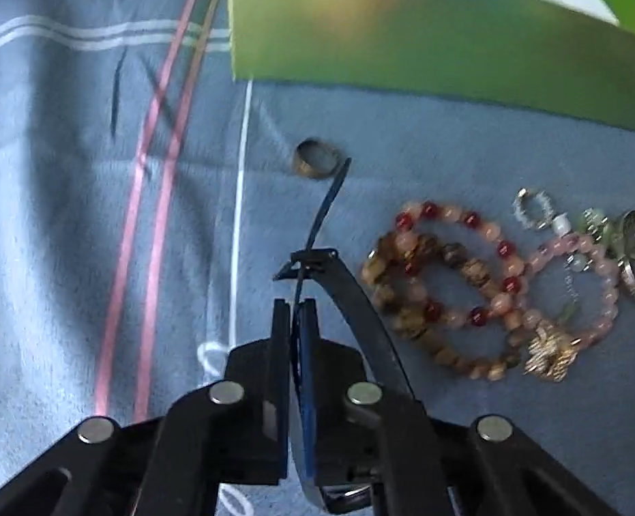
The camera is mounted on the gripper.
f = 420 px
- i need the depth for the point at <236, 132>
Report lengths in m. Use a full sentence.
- Along the camera's viewing axis, the point at <236, 132> is 0.184 m out.
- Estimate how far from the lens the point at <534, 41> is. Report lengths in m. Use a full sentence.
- The range from the camera to the point at <534, 41> is 0.165 m.
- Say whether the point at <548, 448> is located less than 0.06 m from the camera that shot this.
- no
